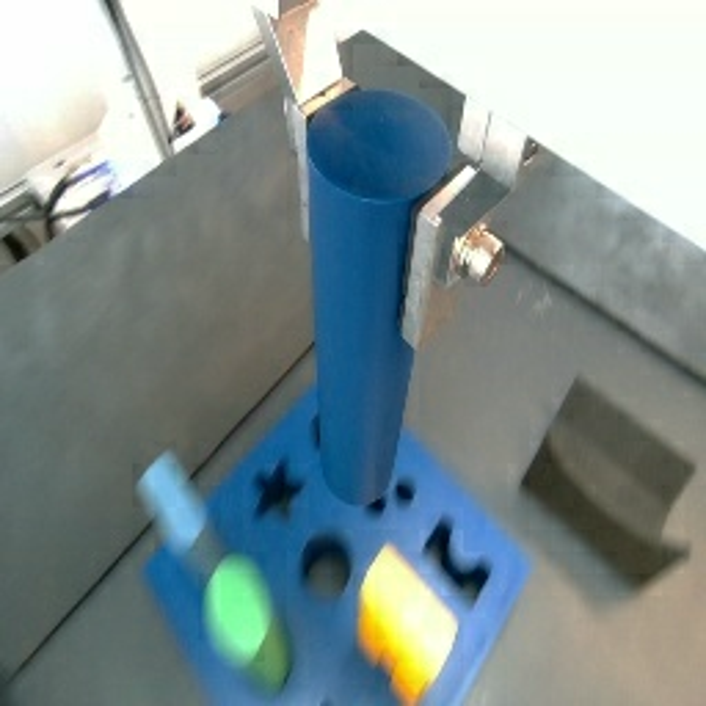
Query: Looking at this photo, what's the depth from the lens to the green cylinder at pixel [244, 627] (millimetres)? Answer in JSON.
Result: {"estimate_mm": 238}
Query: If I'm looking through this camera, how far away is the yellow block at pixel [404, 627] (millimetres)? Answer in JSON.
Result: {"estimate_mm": 237}
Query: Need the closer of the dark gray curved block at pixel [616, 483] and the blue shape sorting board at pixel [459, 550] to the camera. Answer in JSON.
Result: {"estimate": "blue shape sorting board"}
